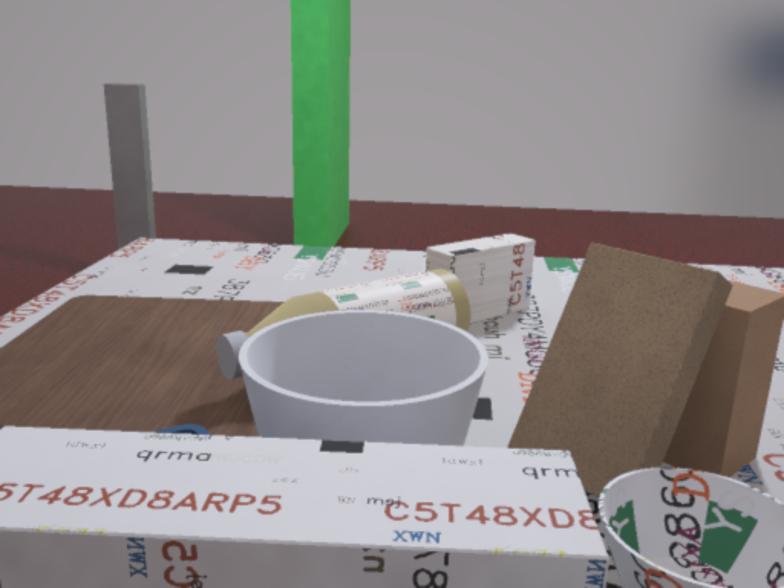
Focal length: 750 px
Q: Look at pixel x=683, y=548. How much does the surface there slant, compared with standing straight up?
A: About 28 deg
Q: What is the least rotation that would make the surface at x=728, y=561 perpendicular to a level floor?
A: About 27 deg
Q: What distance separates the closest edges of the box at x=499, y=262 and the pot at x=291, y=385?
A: About 15.8 centimeters
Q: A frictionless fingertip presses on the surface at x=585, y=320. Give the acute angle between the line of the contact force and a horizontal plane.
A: About 29 deg
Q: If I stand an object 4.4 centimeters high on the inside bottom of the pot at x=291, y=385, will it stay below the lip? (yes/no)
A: Yes
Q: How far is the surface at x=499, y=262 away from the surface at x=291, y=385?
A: About 26.9 centimeters
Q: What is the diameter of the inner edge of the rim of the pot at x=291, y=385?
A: About 12.8 centimeters
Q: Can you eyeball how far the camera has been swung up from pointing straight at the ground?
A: About 72 deg
